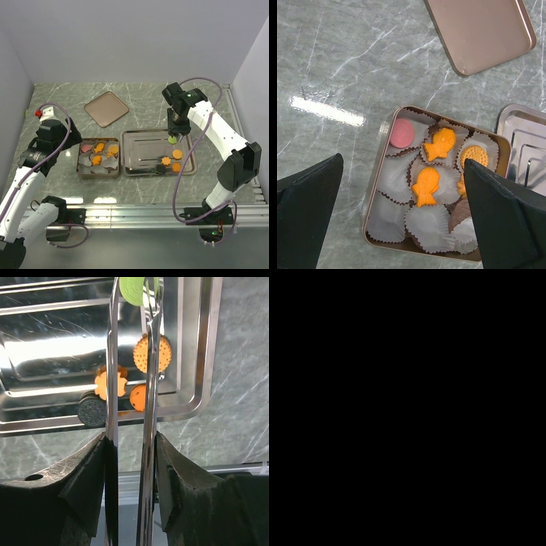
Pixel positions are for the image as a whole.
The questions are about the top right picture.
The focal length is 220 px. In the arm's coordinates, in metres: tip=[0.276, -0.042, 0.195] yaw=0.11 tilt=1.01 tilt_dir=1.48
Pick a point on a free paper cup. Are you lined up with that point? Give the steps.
Free paper cup: pixel (429, 225)
Spot straight below the gripper: (370, 158)
Gap right in the image: about 0.088 m
Gap up in the image: about -0.097 m
Image right, in the arm's axes = (cos(yaw), sin(yaw)) = (cos(0.11), sin(0.11)) = (0.994, 0.110)
Image up, in the arm's axes = (-sin(yaw), cos(yaw)) = (-0.110, 0.994)
Move = gap right * image right + gap up * image up = 0.088 * (0.994, 0.110) + (-0.097) * (-0.110, 0.994) = (0.098, -0.087) m
New position = tip + move = (0.276, -0.042) + (0.098, -0.087) = (0.374, -0.129) m
Length of the move = sqrt(0.098^2 + (-0.087)^2) = 0.131 m
Lined up (within 0.02 m)? 0.131 >= 0.02, so no
